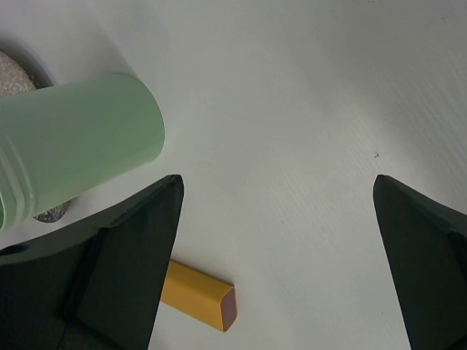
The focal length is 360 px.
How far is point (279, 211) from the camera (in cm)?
33.4
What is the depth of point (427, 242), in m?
0.096
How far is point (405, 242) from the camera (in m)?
0.112
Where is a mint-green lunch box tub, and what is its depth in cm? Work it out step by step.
Pixel: (73, 141)
Opposite edges: (55, 86), (79, 195)
Size in pixels = sqrt((79 - 55)^2 + (195 - 86)^2) = 112 px
Physical size ≈ 9.9 cm
Distance = focal length * physical size / size in pixels = 360 * 9.9 / 112 = 31.8 cm
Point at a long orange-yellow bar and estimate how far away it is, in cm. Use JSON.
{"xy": [203, 300], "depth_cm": 39.2}
